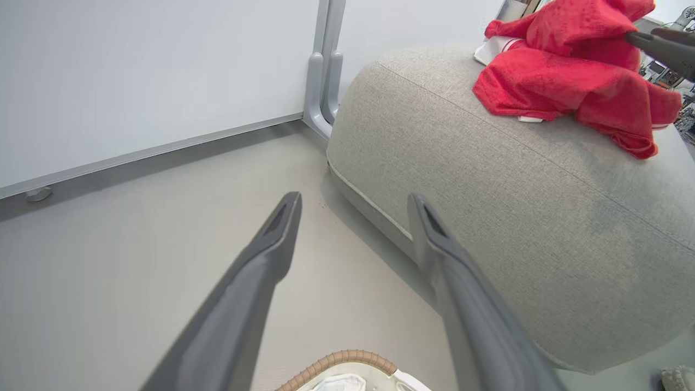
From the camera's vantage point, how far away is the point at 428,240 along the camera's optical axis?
0.272 ft

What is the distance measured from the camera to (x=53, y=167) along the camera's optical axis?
41.7cm

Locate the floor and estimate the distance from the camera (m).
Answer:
(134, 261), 0.434 m

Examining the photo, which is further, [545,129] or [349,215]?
[349,215]

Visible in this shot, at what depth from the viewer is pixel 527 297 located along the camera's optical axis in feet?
1.153

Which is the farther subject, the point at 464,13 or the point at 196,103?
the point at 464,13

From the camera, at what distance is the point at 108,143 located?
0.455 metres

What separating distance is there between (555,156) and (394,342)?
364 mm

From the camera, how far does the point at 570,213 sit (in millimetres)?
295

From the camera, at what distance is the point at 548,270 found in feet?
1.054

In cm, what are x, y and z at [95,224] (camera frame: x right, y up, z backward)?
(-44.9, -5.2, -46.0)

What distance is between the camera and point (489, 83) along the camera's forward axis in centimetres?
34.4

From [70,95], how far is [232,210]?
1.019ft

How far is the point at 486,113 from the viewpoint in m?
0.346

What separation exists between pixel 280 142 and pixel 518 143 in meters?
0.583

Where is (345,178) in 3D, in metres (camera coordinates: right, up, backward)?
(-0.003, 0.034, -0.520)

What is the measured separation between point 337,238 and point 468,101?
1.161 feet
